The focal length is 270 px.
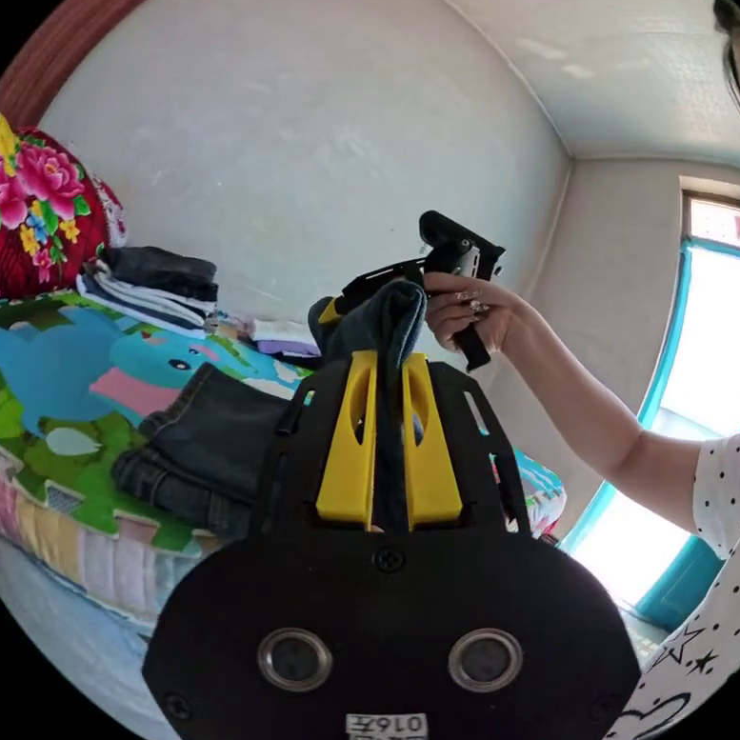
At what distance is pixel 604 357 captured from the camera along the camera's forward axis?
142.6 centimetres

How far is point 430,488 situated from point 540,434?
210.2cm

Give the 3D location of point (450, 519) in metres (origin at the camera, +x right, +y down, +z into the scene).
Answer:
(0.020, 0.039, 0.062)

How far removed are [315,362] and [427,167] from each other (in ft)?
4.065

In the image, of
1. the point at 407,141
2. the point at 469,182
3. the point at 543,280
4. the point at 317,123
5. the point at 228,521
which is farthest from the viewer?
the point at 543,280

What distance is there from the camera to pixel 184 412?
0.314 metres

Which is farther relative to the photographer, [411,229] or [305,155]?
[411,229]

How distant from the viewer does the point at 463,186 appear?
135.4cm

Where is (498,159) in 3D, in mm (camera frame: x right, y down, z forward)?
(867, -1458, 1365)

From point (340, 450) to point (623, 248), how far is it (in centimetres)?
248.6

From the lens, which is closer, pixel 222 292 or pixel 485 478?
pixel 485 478

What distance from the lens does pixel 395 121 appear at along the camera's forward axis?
103.4 centimetres

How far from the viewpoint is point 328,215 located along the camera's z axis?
1.131 m

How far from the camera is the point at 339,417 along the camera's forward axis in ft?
0.292

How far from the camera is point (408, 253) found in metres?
1.383

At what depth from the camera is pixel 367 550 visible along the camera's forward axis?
51 mm

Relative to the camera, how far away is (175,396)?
1.297 ft

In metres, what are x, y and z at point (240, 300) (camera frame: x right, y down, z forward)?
(-0.589, -0.301, 1.117)

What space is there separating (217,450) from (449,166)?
1.742 metres

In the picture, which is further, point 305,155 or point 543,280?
point 543,280

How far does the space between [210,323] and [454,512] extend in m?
0.834

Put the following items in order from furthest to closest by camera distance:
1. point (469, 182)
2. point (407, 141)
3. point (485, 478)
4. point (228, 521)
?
1. point (469, 182)
2. point (407, 141)
3. point (228, 521)
4. point (485, 478)

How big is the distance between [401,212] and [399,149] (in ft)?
1.185
